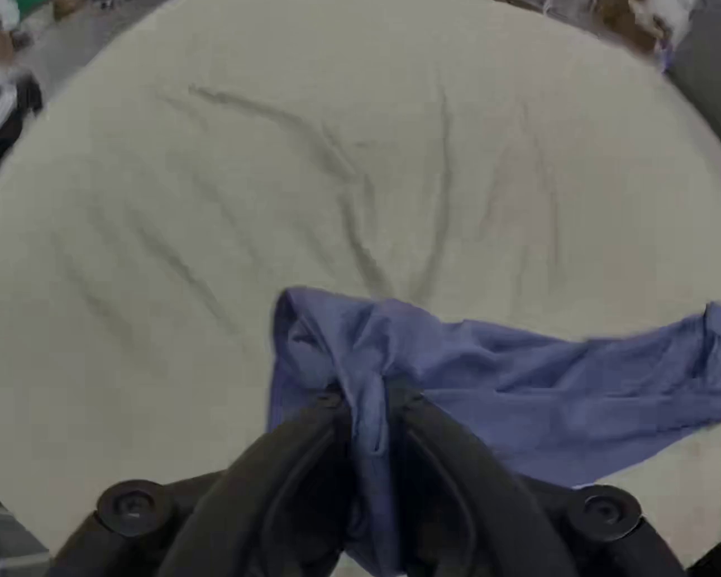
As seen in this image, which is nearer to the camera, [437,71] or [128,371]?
[128,371]

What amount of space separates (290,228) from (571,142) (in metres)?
0.421

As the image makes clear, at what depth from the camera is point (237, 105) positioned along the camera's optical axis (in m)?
0.394

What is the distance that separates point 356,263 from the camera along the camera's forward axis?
292 mm

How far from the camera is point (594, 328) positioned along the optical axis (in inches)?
10.26

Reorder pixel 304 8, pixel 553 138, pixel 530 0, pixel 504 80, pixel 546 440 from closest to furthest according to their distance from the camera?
pixel 546 440, pixel 553 138, pixel 504 80, pixel 304 8, pixel 530 0

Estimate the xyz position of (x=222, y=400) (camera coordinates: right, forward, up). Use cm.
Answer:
(-11.5, 24.3, -9.6)

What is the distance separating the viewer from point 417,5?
59.5 cm

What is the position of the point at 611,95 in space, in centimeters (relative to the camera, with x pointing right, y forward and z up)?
(55.0, 45.3, 40.0)

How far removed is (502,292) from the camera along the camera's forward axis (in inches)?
10.96

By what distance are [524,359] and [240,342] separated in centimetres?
22.2

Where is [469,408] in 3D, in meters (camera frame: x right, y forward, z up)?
(0.062, 0.171, -0.071)

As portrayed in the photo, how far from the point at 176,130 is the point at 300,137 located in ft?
0.663

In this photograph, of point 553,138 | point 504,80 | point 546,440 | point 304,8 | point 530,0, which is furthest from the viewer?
point 530,0

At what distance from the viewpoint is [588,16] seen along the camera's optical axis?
7.702ft

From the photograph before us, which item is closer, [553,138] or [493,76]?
[553,138]

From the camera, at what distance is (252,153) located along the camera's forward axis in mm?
350

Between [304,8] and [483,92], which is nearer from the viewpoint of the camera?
[483,92]

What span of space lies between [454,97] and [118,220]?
497 mm

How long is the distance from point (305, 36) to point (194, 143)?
1.166ft

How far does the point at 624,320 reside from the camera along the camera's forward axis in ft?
0.858

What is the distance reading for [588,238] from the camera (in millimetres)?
303

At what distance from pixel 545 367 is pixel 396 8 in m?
0.853
